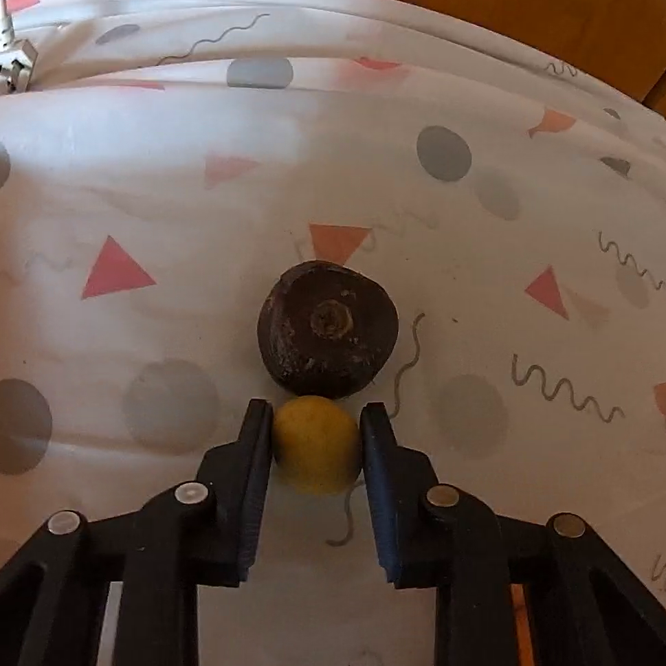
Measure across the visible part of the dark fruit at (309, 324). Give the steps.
True size ≈ 4.0 cm
Edge pixels: (264, 302), (384, 362)
Apparent size = √((384 − 264)² + (362 − 302)²) = 134 px
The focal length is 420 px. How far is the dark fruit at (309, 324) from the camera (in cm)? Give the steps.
Depth = focal length × true size ÷ apparent size = 420 × 4.0 ÷ 134 = 12.5 cm
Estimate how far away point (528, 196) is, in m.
0.201
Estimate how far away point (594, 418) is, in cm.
14.8
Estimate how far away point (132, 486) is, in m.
0.106
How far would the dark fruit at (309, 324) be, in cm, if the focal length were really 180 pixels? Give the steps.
Depth = focal length × true size ÷ apparent size = 180 × 4.0 ÷ 134 = 5.4 cm
